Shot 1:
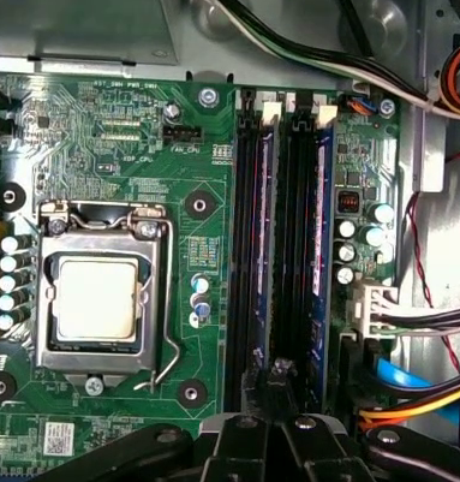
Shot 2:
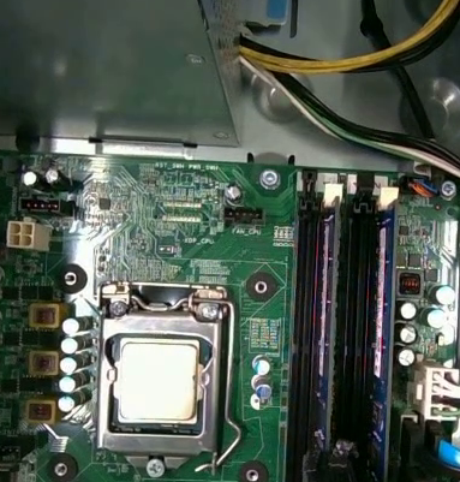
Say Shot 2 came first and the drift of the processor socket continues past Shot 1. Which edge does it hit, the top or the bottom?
the top
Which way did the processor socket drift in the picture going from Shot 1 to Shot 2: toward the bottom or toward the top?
toward the bottom
